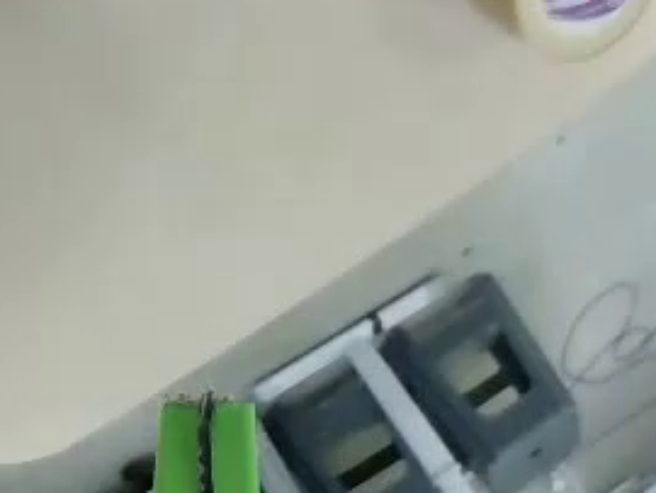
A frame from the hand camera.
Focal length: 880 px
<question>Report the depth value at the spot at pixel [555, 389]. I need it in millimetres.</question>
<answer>2068 millimetres.</answer>
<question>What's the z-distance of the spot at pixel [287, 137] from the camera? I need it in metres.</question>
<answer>0.47 metres.</answer>
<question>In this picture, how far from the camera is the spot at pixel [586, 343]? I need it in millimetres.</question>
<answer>2732 millimetres.</answer>
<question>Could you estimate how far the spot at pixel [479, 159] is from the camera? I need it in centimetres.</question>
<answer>55 centimetres.</answer>
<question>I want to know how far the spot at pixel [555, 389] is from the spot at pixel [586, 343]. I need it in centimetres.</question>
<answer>72 centimetres.</answer>
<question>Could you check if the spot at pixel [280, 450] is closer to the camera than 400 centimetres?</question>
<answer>Yes.</answer>
